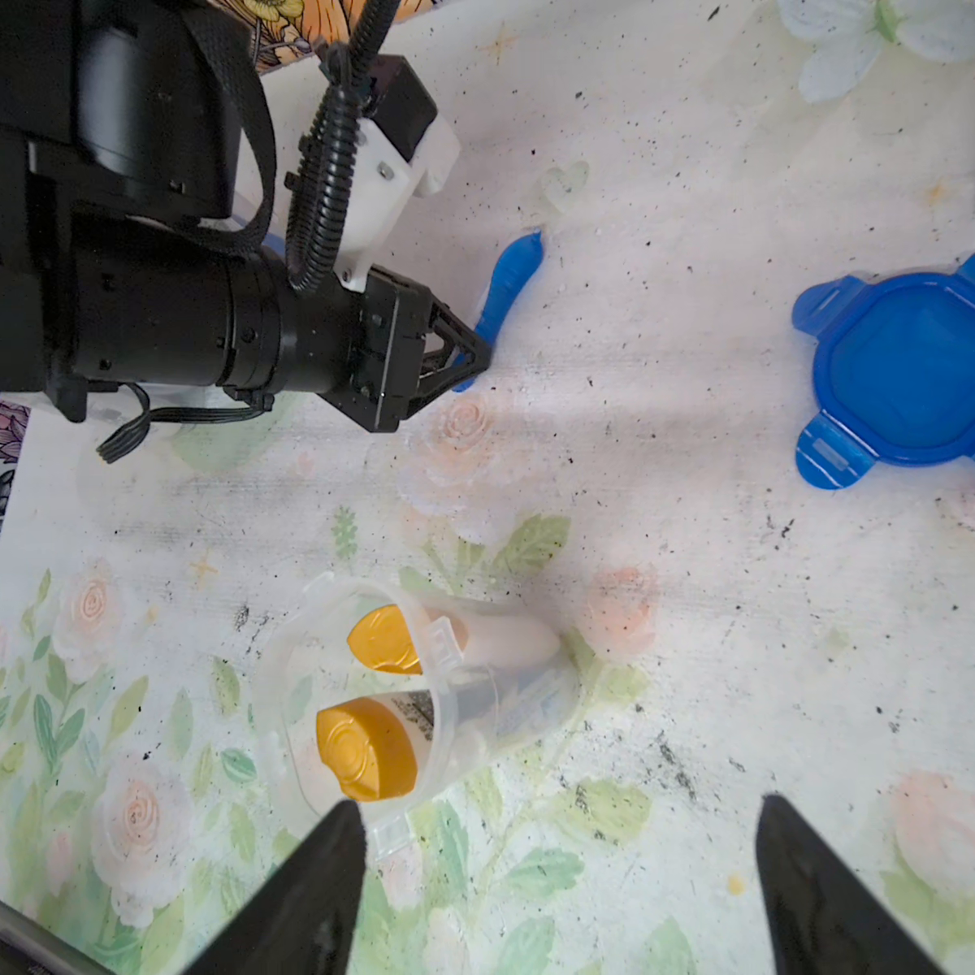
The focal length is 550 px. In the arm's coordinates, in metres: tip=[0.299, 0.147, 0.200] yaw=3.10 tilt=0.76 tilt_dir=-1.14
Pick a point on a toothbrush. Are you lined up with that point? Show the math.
Toothbrush: at (511, 278)
Going straight down, the gripper lands at: (713, 696)
Gap right in the picture ≈ -0.116 m
Gap up in the picture ≈ 0.237 m
Picture right, in the arm's axes = (cos(yaw), sin(yaw)) = (cos(3.10), sin(3.10)) = (-0.999, 0.042)
Picture up, in the arm's axes = (-sin(yaw), cos(yaw)) = (-0.042, -0.999)
Move = gap right × picture right + gap up × picture up = -0.116 × (-0.999, 0.042) + 0.237 × (-0.042, -0.999) = (0.106, -0.242) m
Target = tip + move = (0.299, 0.147) + (0.106, -0.242) = (0.405, -0.095) m
Distance to move = √(0.106² + (-0.242)²) = 0.264 m
Lined up (within 0.02 m)? 0.264 ≥ 0.02, so no
